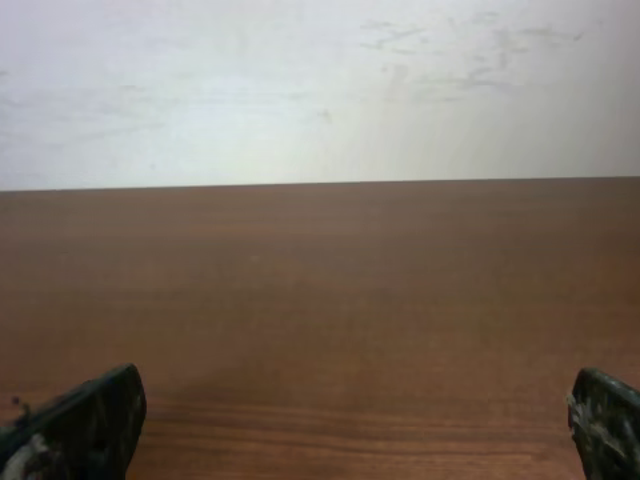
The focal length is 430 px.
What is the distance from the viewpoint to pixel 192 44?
0.564m

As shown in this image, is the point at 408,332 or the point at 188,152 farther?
the point at 188,152

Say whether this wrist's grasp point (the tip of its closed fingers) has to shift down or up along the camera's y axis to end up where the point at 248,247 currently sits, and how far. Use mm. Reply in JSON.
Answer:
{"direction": "up", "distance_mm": 26}

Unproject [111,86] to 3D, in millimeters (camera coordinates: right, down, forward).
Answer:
(-280, -208, 607)

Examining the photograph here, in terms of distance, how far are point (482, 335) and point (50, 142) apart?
652 millimetres

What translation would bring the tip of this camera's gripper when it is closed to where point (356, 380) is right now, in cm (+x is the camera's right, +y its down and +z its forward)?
(1.9, 6.8, 21.9)

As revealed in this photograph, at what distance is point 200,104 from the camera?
60.2 centimetres

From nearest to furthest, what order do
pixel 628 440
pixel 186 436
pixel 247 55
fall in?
pixel 628 440
pixel 186 436
pixel 247 55

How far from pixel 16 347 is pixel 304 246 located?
27.2cm

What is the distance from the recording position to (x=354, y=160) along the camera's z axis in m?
0.612

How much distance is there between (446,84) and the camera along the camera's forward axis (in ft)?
1.780

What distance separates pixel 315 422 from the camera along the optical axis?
288 millimetres

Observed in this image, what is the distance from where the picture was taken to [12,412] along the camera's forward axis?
12.81 inches

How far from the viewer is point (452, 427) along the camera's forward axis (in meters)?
0.272

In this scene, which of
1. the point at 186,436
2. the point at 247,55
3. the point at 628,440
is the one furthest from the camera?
the point at 247,55

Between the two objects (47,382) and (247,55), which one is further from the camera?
(247,55)

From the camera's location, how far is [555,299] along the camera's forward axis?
367mm

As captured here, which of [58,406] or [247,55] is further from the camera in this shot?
[247,55]

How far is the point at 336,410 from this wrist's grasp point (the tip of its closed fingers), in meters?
0.215

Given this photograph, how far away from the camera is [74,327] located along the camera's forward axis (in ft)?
1.318

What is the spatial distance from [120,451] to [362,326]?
0.286 meters

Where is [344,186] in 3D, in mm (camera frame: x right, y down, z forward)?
(37, -77, 620)

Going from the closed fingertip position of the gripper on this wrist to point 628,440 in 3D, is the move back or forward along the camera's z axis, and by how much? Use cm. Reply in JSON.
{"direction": "back", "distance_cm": 2.4}

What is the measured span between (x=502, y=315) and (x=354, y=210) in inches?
9.65

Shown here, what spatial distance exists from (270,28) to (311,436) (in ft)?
1.548

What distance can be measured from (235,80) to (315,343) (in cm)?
38.6

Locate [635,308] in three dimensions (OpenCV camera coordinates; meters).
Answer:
(0.269, 0.059, 0.346)
